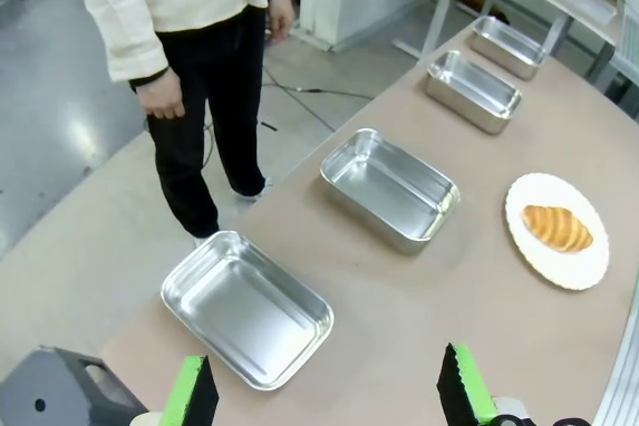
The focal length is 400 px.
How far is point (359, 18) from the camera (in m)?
2.082
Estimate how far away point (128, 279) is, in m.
1.498
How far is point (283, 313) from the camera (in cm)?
50.5
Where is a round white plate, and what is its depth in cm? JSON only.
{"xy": [580, 270], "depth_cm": 54.3}
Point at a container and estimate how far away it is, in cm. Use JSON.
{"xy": [391, 190], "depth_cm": 60.1}
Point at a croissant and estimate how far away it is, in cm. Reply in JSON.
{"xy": [560, 231], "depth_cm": 54.5}
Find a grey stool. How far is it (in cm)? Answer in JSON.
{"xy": [52, 405], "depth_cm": 82.8}
